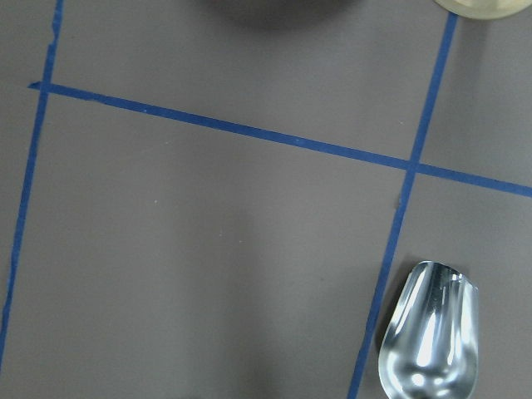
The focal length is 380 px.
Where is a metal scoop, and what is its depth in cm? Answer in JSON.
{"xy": [429, 349], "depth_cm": 38.8}
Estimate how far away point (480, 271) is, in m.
0.40
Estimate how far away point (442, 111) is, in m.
0.39
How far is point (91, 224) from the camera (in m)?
0.42
